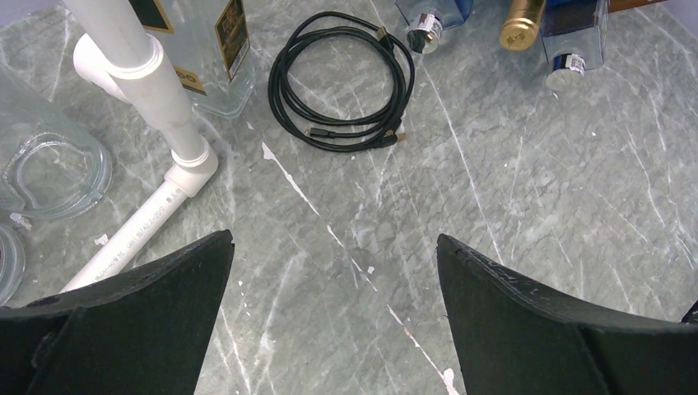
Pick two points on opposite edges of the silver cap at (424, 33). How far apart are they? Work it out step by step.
Actual size ≈ 3.1 cm
Edges: (409, 29), (439, 38)
Size in pixels = sqrt((439 - 409)^2 + (38 - 29)^2) = 31 px
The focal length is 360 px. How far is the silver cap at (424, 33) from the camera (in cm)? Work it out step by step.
Distance = focal length * actual size / size in pixels = 360 * 3.1 / 31 = 36.0 cm
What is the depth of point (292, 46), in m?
0.412
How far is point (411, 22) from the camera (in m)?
0.374
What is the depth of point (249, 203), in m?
0.363
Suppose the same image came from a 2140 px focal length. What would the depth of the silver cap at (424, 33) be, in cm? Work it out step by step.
Distance = focal length * actual size / size in pixels = 2140 * 3.1 / 31 = 214.0 cm
